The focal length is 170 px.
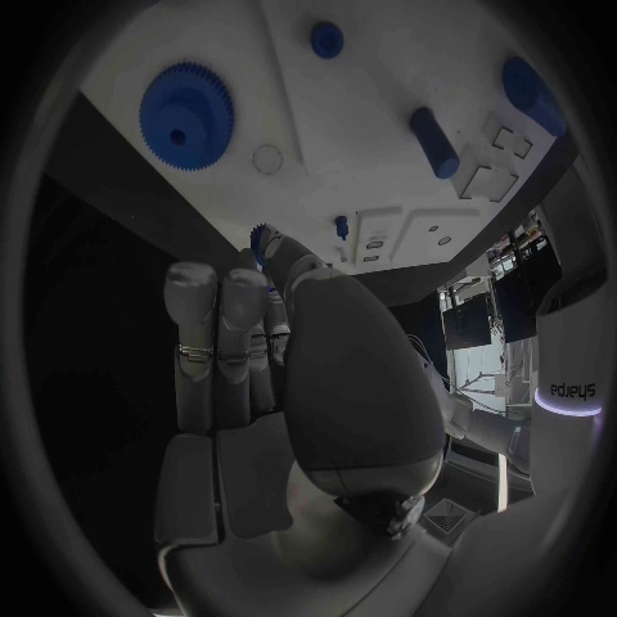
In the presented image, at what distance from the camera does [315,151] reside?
0.321 ft

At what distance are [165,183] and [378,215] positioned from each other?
0.710ft

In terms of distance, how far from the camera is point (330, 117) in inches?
3.02

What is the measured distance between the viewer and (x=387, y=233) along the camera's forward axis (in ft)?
0.653

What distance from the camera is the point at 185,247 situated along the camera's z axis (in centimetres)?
19.5

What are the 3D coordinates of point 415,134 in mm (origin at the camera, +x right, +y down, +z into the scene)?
(67, -84, 71)

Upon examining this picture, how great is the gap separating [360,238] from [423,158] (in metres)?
0.117

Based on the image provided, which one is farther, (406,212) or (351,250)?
(351,250)

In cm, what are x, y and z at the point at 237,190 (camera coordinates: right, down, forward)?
(-6.1, -8.4, 13.4)

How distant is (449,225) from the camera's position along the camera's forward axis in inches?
6.88

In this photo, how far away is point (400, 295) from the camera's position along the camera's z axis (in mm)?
515

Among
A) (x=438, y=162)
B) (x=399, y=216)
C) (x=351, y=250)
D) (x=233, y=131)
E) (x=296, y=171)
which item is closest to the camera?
(x=438, y=162)

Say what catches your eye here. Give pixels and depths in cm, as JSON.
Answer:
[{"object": "blue peg", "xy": [432, 143], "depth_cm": 6.3}]

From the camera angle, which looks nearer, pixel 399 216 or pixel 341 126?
pixel 341 126

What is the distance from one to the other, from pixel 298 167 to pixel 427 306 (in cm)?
157.2

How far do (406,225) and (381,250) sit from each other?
5.4 centimetres

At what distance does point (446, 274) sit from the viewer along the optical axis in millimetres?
373

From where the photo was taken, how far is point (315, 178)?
0.436 feet
